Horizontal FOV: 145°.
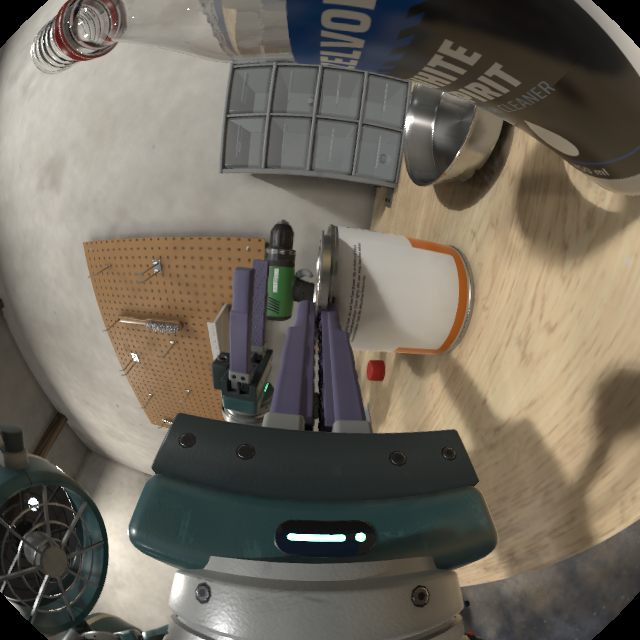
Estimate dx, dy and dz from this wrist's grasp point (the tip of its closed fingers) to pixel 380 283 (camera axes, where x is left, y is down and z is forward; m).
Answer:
(-0.043, -0.020, 0.001)

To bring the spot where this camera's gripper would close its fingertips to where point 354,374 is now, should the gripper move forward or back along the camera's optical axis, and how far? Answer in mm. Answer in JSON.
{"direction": "back", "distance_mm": 68}

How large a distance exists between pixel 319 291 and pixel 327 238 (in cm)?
4.6

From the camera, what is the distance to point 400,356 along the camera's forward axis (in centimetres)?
32.3

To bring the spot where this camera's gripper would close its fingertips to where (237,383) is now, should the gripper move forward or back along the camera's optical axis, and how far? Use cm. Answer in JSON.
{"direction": "forward", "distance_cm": 6.6}

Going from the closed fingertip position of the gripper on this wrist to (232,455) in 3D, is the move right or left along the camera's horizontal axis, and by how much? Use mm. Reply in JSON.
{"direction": "left", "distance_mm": 18}

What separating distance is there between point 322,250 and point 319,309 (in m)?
0.04

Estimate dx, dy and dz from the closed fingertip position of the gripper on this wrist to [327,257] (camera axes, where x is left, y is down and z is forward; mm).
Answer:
(-7, -34, -15)

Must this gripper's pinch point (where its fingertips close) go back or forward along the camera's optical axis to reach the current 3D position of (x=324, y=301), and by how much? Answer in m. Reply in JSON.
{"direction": "back", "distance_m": 0.018}

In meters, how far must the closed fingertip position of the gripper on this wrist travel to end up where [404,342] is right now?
0.07

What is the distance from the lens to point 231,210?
535mm

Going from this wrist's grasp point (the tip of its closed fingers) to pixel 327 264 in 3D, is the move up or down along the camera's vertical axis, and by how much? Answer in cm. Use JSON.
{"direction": "up", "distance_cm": 2.9}

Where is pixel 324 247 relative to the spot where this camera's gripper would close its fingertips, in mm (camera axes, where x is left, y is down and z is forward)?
(-5, -42, -11)

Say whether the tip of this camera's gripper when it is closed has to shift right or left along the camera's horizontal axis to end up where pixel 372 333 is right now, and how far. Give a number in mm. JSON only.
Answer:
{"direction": "right", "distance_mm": 41}

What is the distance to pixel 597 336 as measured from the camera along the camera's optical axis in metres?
0.06

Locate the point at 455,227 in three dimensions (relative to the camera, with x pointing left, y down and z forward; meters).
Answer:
(-0.126, -0.086, 0.202)

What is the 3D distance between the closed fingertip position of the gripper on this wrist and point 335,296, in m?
0.02

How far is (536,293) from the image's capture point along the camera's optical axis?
10.8cm

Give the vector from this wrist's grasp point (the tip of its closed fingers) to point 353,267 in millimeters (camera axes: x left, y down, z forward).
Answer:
(-25, -31, 0)
